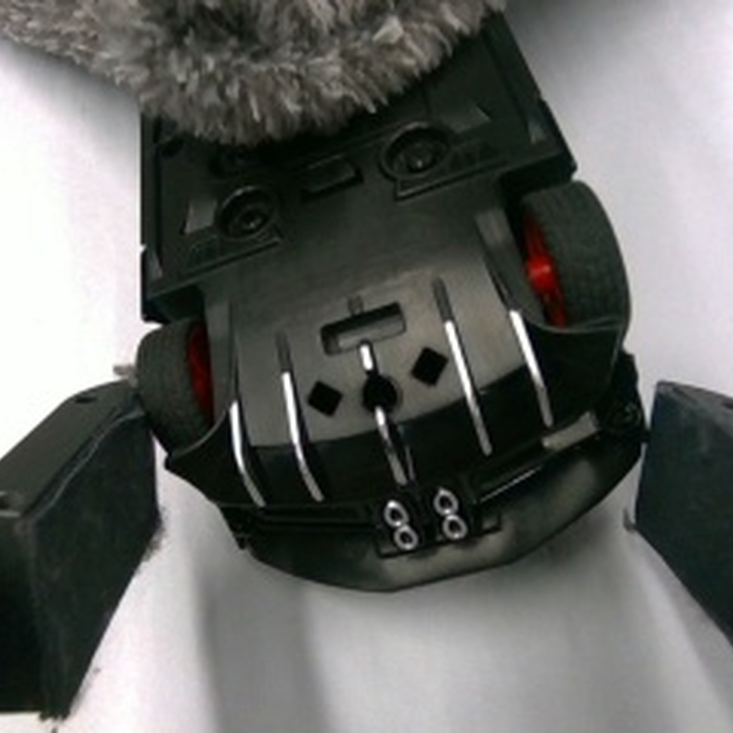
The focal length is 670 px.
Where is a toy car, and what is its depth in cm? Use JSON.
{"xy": [383, 368], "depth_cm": 7.4}
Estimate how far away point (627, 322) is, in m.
0.07
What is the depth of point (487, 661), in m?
0.10
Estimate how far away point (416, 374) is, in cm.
7.4
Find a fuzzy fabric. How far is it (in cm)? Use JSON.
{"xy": [255, 68], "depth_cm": 8.6}
